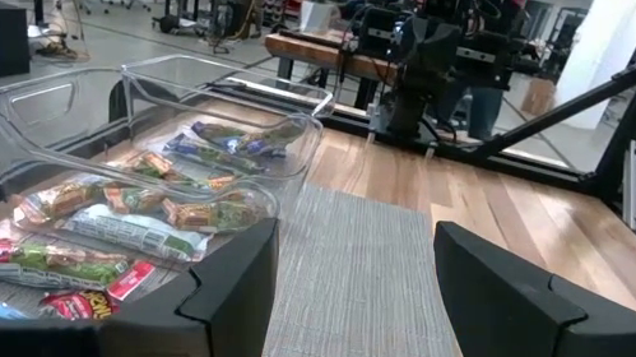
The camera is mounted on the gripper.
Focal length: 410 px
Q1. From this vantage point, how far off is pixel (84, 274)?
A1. 0.280 m

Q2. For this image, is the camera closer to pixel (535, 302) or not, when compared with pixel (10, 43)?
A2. Yes

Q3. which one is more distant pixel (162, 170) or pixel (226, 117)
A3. Pixel (226, 117)

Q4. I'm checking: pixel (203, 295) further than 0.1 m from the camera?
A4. No

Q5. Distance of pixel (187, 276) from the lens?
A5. 0.074 m

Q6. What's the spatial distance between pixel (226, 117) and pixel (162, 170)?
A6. 0.257 m

